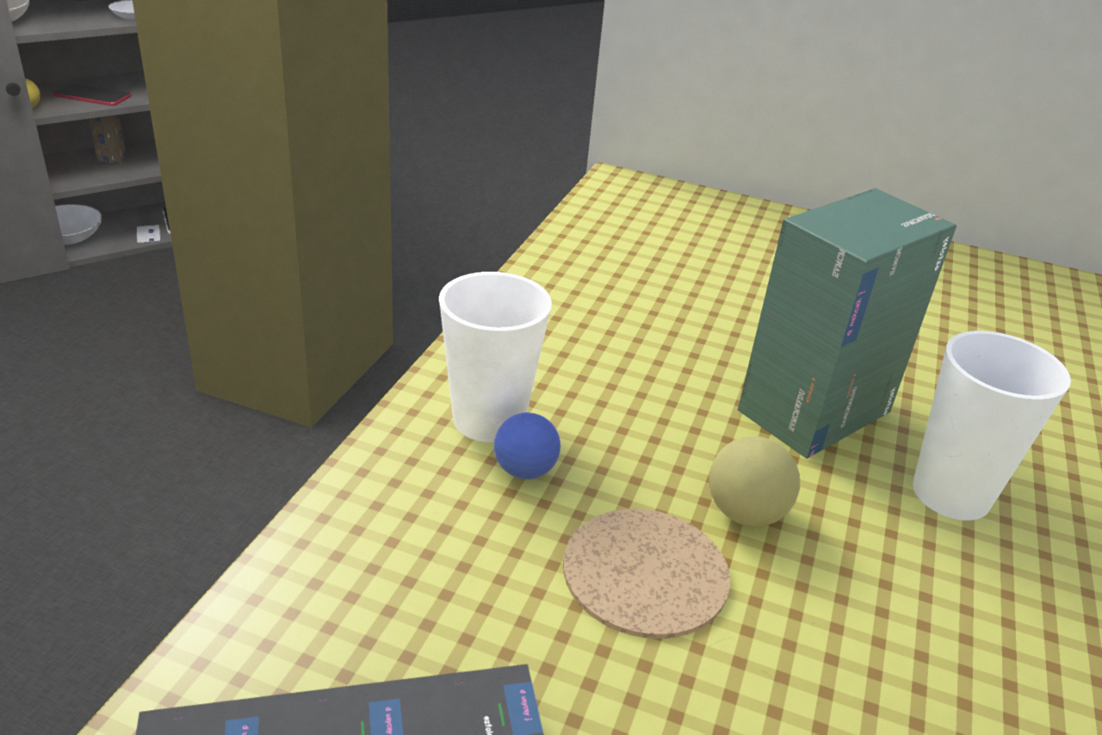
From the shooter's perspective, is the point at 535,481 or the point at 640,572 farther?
the point at 535,481

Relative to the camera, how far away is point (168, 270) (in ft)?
7.667

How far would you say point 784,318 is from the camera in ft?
2.090

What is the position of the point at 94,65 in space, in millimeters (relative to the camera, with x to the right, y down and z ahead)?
(-1104, -730, 2326)

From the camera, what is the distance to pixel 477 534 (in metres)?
0.577

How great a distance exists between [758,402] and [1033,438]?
0.577 feet

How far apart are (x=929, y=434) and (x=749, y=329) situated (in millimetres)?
210

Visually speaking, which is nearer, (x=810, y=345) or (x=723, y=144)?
(x=810, y=345)

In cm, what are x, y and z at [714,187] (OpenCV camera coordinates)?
(17.4, -19.2, 102.3)

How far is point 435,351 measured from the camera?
0.732m

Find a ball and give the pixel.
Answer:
(754, 481)

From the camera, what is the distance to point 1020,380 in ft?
2.007

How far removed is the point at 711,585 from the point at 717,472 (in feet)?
0.228

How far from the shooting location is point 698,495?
2.041 feet

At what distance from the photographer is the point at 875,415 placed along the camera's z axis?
69.8 centimetres

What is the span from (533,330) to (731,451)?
142 mm

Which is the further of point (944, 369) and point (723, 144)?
point (723, 144)

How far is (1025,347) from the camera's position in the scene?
60.4 centimetres
